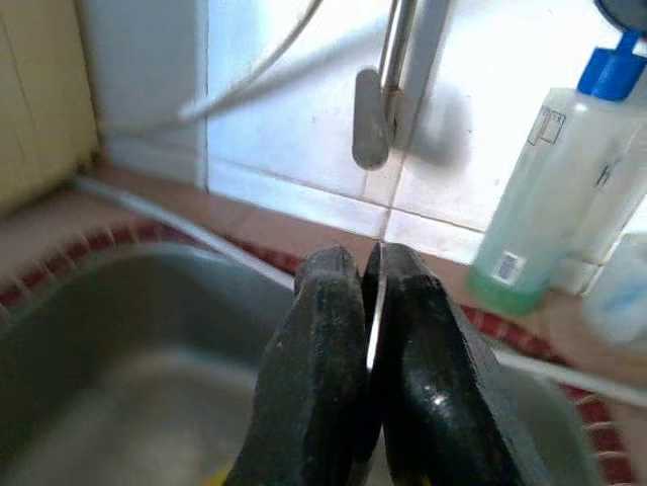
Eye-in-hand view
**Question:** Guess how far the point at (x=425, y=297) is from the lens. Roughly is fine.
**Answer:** 3 inches

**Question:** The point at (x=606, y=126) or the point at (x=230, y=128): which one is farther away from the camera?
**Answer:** the point at (x=230, y=128)

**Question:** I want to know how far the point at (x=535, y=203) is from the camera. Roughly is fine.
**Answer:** 11 inches

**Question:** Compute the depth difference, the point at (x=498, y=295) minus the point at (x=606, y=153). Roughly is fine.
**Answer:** 2 inches

